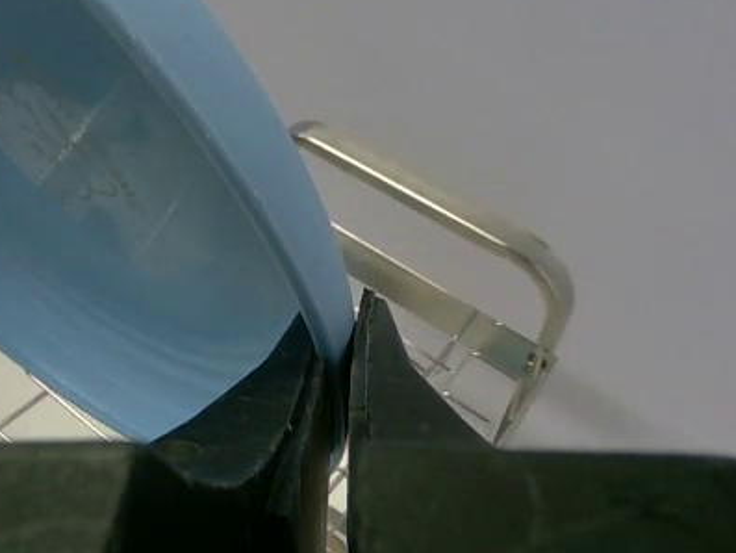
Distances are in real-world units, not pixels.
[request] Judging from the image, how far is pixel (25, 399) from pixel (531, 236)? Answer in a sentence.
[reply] I'd say 56.6 cm.
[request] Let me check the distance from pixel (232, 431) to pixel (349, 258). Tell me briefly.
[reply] Looks like 36.2 cm.
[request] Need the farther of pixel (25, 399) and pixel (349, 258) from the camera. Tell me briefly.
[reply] pixel (25, 399)
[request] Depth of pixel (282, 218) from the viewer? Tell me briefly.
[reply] 10.1 cm, roughly.
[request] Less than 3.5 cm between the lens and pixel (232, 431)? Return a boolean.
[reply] false
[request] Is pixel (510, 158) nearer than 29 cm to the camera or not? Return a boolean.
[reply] false
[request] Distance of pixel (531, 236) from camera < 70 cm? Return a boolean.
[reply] true
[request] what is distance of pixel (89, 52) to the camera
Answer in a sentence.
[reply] Its depth is about 13.8 cm.
